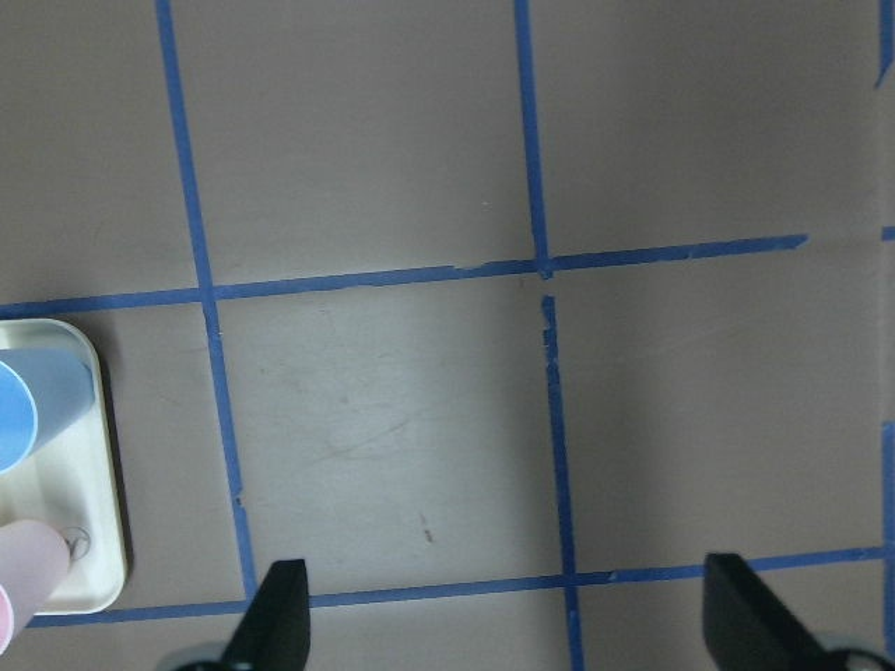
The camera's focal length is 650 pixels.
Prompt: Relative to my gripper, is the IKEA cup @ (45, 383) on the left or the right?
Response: left

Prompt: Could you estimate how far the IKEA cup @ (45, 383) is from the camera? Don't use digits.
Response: forty-one centimetres

